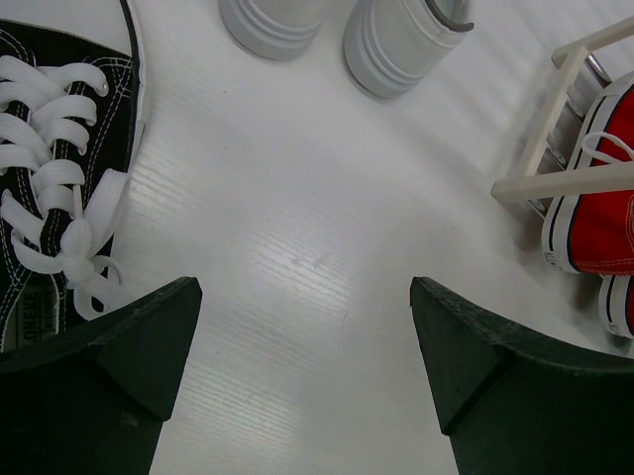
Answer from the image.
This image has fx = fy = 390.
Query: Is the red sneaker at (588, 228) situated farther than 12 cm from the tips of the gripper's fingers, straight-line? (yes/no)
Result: Yes.
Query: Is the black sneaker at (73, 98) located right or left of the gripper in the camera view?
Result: Left.
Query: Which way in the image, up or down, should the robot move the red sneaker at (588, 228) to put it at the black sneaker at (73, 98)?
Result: Up.
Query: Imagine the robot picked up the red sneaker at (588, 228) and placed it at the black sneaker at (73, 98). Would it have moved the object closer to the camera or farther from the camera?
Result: Closer.
